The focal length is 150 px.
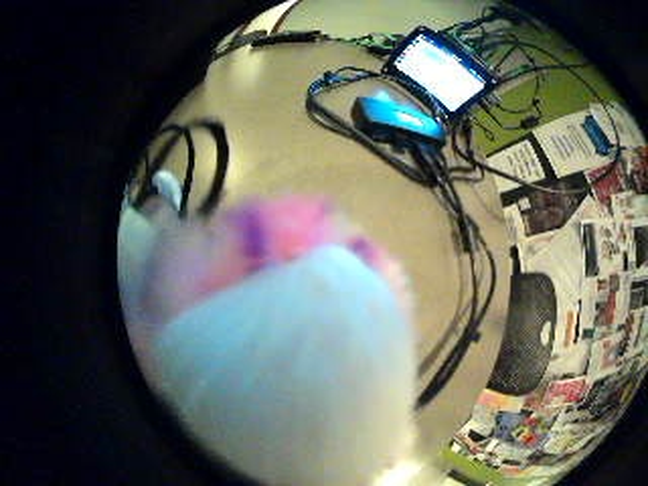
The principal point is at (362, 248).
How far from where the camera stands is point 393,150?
0.340ft

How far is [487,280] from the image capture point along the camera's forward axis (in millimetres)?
119

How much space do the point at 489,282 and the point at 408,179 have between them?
12.4 centimetres

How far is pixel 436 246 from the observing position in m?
0.099

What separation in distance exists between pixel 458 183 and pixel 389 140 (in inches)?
3.47

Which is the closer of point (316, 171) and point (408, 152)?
point (316, 171)

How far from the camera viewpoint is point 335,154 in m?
0.085

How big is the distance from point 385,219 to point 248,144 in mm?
96

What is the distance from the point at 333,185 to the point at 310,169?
1.6 centimetres

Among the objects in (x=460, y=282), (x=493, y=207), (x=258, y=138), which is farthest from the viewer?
(x=493, y=207)

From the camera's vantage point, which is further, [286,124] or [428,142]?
[428,142]

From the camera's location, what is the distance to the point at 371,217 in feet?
0.271

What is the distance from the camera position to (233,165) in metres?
0.059

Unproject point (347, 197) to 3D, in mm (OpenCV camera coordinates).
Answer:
(-8, -27, 80)

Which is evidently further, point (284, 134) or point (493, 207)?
point (493, 207)

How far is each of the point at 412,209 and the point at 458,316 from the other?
3.27 inches

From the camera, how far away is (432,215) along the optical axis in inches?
4.04

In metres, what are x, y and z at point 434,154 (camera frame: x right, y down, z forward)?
(0.062, -0.081, 0.111)

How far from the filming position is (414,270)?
85mm

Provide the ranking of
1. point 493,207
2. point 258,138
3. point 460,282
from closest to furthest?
point 258,138, point 460,282, point 493,207

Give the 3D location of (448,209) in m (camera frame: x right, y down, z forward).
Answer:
(0.070, -0.032, 0.113)

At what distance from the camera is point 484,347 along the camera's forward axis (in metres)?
0.099

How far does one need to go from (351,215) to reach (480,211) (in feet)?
0.527
